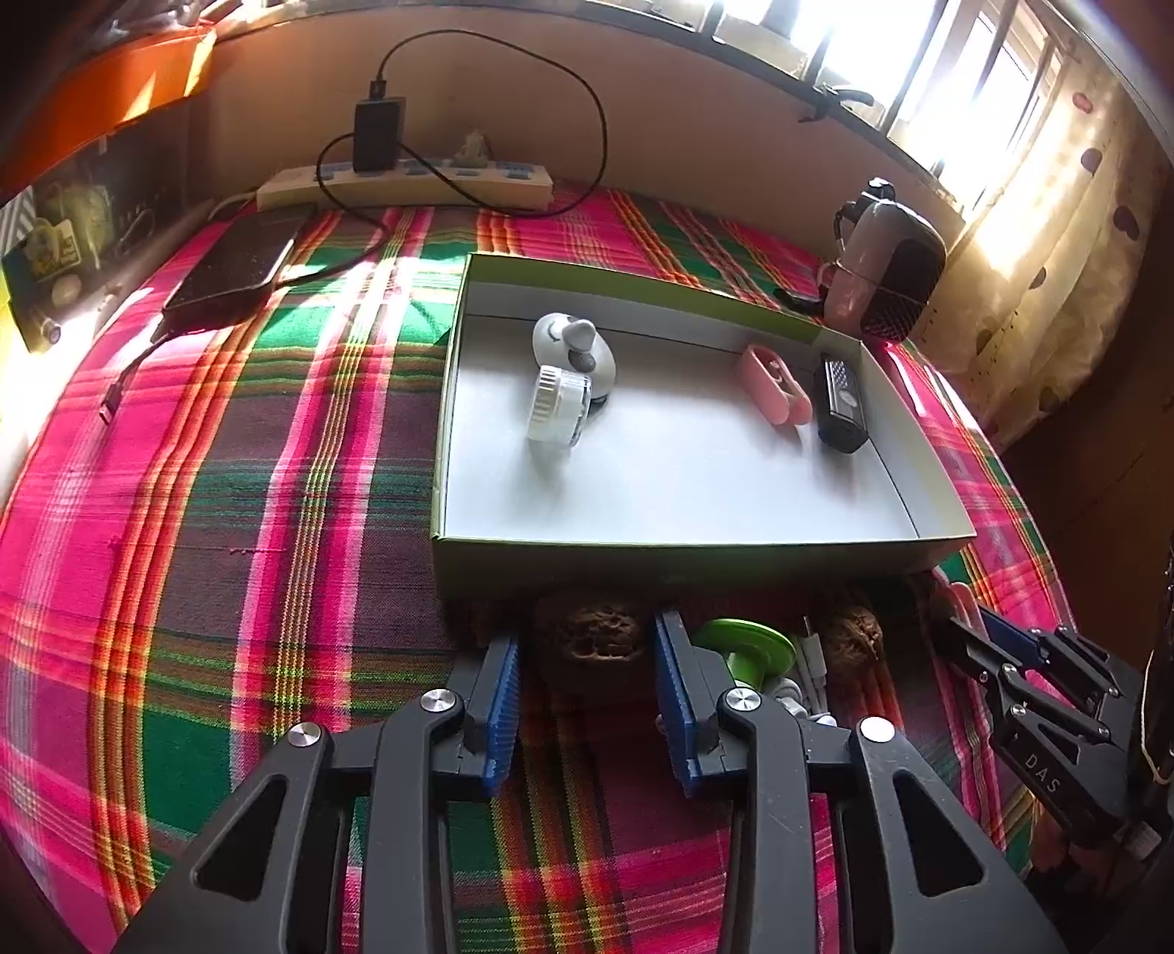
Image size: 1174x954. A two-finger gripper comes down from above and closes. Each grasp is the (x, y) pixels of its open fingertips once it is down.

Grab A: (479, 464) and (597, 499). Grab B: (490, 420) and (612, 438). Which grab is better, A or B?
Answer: B

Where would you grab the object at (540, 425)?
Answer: [[498, 417], [606, 446]]

